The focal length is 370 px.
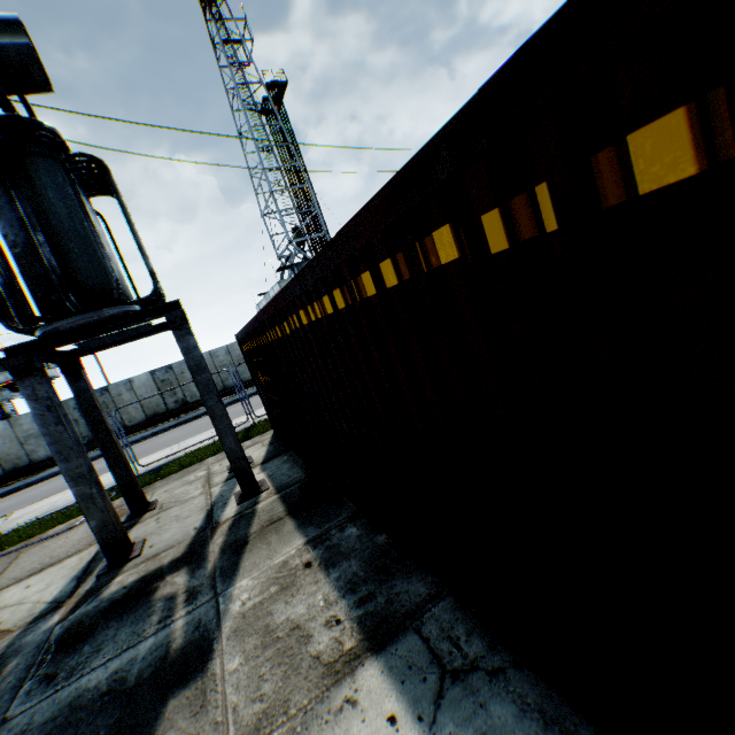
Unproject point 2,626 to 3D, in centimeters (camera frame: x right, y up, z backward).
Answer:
(-511, -363, -515)

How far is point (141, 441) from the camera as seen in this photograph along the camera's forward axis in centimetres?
2038

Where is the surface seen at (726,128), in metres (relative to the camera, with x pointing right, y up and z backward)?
(0.82, 0.55, -0.84)

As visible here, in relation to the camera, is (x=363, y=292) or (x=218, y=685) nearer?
(x=363, y=292)

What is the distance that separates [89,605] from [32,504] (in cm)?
1278

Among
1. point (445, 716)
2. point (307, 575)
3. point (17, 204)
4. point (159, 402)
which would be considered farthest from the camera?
point (159, 402)

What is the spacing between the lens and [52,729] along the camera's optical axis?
312 cm

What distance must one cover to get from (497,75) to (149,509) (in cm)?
912

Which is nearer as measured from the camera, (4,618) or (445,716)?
(445,716)

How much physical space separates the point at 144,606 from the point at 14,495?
19.6 m

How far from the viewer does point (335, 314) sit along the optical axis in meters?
3.31

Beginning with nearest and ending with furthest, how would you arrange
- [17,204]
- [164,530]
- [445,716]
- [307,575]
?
[445,716], [307,575], [17,204], [164,530]

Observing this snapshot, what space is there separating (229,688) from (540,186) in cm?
394

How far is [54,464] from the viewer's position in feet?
70.1

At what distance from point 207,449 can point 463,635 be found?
10.4m

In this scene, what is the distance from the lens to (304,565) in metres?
4.10

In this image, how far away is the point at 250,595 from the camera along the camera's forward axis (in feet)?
12.9

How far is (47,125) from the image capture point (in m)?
5.36

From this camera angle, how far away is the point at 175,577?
4.83 metres

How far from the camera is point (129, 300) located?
21.1 ft

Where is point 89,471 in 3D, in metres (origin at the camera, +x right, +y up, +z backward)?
(-4.28, -1.60, -5.65)

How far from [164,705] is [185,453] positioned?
9.99m

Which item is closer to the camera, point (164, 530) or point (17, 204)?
point (17, 204)
